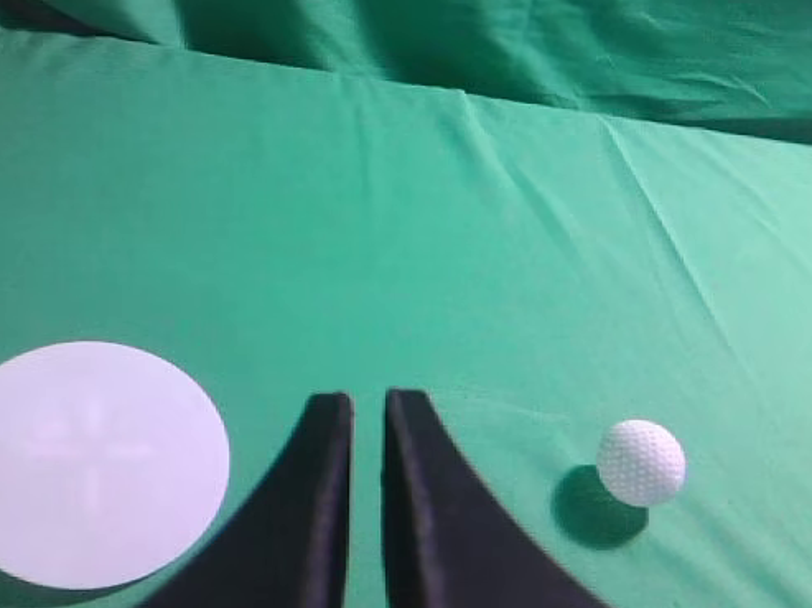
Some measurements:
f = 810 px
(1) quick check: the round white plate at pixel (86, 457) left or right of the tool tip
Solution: left
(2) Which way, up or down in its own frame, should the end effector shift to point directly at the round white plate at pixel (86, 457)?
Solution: down
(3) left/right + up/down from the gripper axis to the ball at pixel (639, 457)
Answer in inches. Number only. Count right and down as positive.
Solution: 4.9, 6.2
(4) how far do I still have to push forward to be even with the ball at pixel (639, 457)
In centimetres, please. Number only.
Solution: 21.4
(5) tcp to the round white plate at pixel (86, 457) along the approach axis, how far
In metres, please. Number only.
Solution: 0.190
